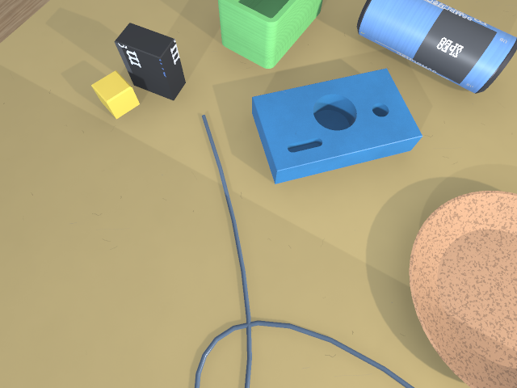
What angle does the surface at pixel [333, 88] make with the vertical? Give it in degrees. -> approx. 90°
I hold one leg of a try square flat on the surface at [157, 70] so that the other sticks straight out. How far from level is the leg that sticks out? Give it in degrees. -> approx. 0°
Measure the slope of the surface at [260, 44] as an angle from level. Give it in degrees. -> approx. 90°
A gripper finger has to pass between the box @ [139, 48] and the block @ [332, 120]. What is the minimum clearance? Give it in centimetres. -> approx. 7.2 cm
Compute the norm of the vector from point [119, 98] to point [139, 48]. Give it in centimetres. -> approx. 4.7 cm
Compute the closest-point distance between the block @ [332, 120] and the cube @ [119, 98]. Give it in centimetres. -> approx. 10.5 cm
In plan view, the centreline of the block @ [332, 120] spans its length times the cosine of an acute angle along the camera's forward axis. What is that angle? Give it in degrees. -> approx. 72°
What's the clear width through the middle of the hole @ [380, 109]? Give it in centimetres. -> approx. 1.4 cm
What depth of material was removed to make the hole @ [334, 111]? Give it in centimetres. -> approx. 2.3 cm
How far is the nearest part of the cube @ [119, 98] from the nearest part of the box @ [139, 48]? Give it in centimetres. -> approx. 0.8 cm
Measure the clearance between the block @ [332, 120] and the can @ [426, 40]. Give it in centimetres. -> approx. 3.2 cm
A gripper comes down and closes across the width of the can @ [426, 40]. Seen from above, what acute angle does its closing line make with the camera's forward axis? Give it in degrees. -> approx. 35°
